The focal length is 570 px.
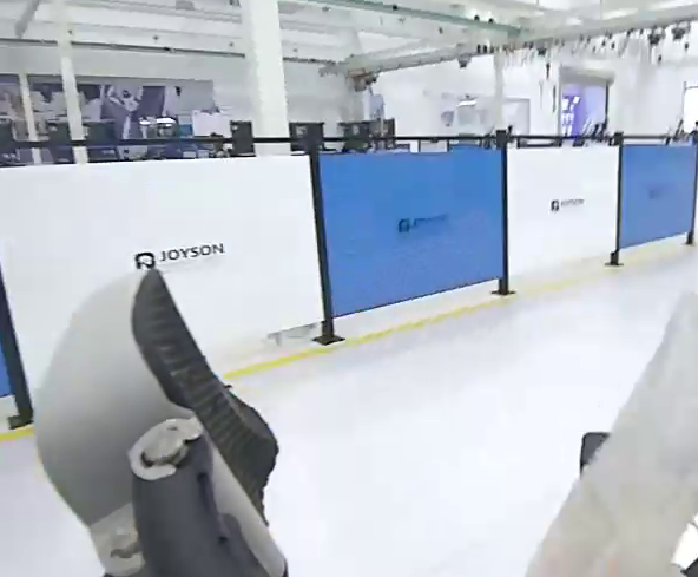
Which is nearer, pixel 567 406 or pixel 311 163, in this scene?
pixel 567 406

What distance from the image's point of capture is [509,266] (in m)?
4.219

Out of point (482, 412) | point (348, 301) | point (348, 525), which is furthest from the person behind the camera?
point (348, 301)

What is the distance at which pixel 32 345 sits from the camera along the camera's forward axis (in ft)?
8.953

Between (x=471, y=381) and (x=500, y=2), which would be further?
(x=500, y=2)

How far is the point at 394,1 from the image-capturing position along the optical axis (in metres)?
7.418

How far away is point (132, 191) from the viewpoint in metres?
2.808

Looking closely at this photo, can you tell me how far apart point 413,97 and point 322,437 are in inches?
243.30

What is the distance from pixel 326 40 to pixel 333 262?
527.6 centimetres

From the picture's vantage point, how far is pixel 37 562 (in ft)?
5.836

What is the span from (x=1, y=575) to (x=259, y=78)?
9.043ft

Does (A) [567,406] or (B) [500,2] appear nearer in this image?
(A) [567,406]

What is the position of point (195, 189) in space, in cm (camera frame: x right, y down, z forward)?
(-72.5, -47.6, 294.2)

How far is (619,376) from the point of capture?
102.06 inches

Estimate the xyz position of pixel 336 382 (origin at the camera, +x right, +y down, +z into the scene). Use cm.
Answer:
(-5.7, 46.0, 285.6)

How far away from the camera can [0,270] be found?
2.623 meters

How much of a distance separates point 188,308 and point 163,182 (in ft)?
2.026

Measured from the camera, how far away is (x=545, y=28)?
23.802ft

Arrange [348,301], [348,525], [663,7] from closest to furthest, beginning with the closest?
[348,525], [348,301], [663,7]

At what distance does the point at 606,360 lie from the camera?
110.36 inches

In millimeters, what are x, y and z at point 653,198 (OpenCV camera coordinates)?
(2882, -869, 4969)

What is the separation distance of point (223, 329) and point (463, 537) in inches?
72.78

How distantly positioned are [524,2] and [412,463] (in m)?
7.460
